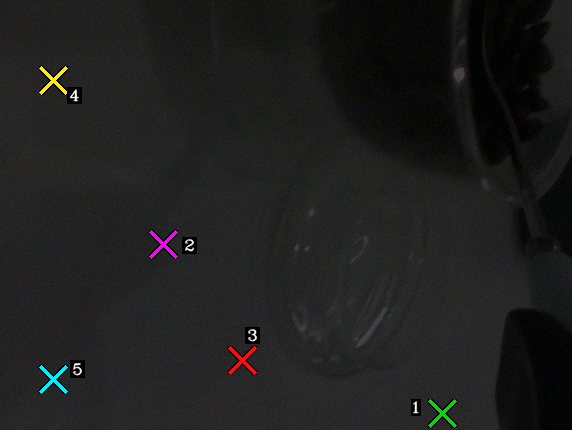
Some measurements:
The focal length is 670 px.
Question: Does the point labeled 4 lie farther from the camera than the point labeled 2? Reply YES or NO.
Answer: NO

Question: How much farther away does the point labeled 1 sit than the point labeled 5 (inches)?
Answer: It's 6.9 inches deeper.

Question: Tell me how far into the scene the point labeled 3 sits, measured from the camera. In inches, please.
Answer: 8.8 inches, roughly.

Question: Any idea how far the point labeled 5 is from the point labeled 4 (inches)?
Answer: Approximately 2.9 inches.

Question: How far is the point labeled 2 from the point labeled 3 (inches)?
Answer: I get 2.2 inches.

